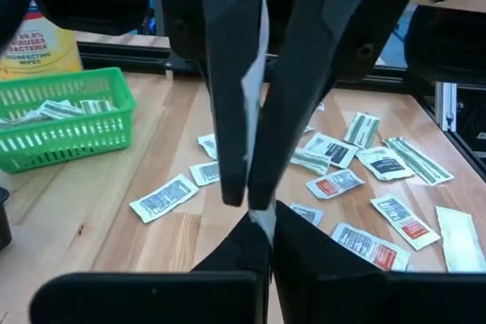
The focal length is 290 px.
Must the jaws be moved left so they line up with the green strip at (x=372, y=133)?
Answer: no
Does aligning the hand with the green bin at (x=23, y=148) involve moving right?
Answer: no
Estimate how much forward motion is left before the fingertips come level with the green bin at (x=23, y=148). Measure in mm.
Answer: 175 mm
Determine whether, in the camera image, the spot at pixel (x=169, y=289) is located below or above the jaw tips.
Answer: below
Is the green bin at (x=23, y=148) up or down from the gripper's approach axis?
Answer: down
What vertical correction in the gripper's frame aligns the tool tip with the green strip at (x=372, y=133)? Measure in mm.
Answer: down: 41 mm
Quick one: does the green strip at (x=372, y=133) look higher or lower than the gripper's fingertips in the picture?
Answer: higher
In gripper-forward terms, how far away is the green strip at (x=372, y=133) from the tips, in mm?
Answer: 294 mm
